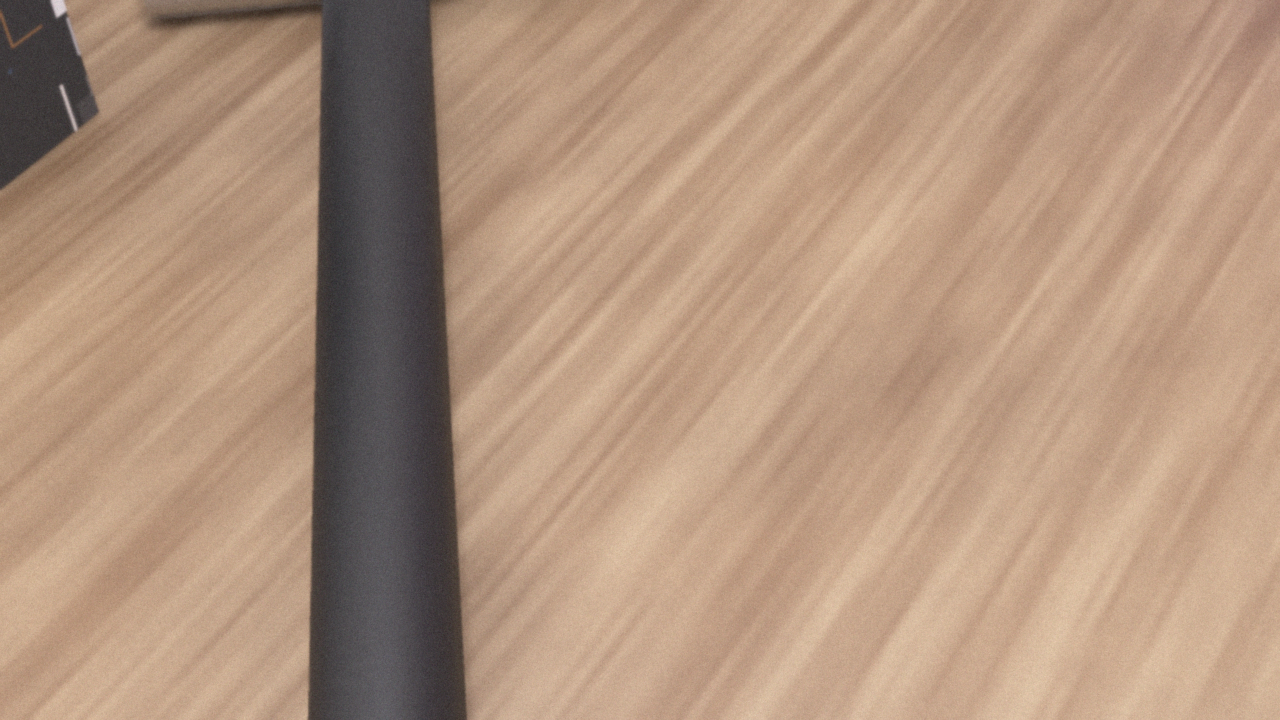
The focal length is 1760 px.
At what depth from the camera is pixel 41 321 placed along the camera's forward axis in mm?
360

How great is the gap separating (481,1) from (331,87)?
0.229ft

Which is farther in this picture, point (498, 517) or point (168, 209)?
point (168, 209)

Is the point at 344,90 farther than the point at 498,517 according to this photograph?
Yes

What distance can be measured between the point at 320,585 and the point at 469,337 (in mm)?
80

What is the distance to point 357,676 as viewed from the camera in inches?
10.58

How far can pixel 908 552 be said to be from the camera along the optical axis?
1.026ft

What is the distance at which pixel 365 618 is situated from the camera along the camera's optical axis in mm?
276

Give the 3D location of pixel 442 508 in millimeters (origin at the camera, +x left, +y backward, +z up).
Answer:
(33, -298, -25)

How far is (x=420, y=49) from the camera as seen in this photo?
15.20 inches

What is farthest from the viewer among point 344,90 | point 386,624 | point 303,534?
point 344,90

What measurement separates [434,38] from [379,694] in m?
0.201

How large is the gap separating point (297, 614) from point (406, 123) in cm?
10.9

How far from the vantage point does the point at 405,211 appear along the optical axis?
0.344 metres

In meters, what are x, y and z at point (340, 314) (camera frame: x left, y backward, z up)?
(0.055, -0.325, 0.008)

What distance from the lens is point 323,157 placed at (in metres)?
0.362

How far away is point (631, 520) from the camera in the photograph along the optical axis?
0.320 m

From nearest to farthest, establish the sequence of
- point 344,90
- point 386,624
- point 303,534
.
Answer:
1. point 386,624
2. point 303,534
3. point 344,90

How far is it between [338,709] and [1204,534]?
0.508 ft

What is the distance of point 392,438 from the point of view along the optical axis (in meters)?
0.302

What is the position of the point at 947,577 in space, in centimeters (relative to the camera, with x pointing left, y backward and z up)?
(-5.4, -30.9, -3.8)

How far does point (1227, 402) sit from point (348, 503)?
6.53 inches

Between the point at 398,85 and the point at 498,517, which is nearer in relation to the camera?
the point at 498,517
